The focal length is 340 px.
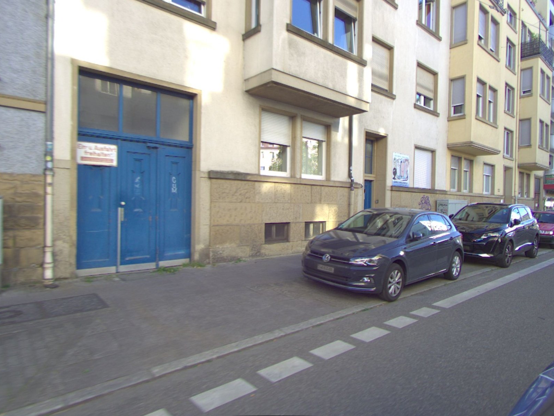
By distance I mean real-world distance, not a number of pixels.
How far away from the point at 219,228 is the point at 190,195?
0.96 m

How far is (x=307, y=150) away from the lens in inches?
415

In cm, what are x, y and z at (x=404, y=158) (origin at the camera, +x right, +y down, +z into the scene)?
(485, -181, 1310)

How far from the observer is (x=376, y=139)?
498 inches

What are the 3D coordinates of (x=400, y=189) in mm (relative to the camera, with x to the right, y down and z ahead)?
(4607, -677, 12903)

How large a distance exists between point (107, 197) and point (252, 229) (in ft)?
10.9

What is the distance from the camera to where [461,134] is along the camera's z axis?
15.2 meters

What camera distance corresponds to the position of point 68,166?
5.91 metres

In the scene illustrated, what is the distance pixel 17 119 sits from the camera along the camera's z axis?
17.8 ft

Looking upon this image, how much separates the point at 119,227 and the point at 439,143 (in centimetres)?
1348

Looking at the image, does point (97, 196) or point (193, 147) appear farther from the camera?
point (193, 147)

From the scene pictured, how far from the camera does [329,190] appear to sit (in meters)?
10.3

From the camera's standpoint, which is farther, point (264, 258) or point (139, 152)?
point (264, 258)

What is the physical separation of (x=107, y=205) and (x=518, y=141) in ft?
80.8

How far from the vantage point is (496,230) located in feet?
29.4

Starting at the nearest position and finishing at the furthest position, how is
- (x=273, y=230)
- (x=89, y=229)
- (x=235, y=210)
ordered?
(x=89, y=229)
(x=235, y=210)
(x=273, y=230)

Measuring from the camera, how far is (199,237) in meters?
7.54

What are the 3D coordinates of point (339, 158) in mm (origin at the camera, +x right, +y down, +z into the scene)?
(1924, -1449, 10573)

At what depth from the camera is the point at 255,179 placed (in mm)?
8446

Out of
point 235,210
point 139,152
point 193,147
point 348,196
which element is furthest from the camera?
point 348,196

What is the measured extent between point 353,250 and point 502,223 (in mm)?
5894

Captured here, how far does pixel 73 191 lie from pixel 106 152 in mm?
954

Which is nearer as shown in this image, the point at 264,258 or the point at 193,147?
the point at 193,147
